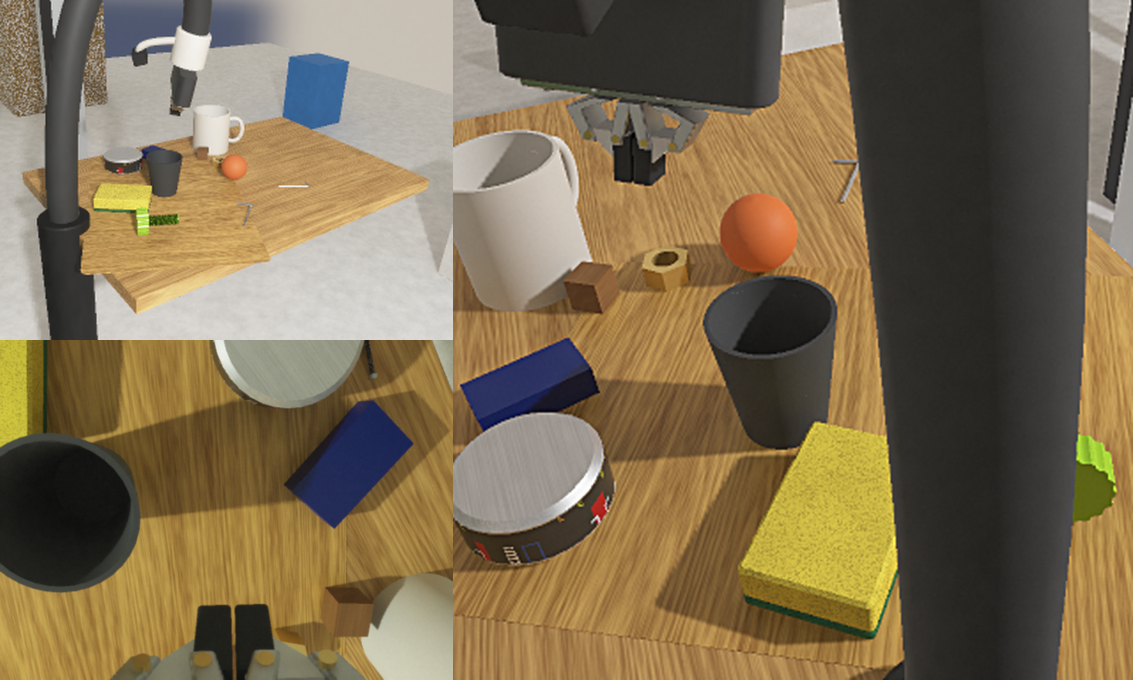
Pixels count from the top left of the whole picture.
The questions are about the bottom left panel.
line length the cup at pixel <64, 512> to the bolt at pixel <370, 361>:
8.5 inches
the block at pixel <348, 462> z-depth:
9.6 inches
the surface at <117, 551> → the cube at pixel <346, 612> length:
6.3 inches
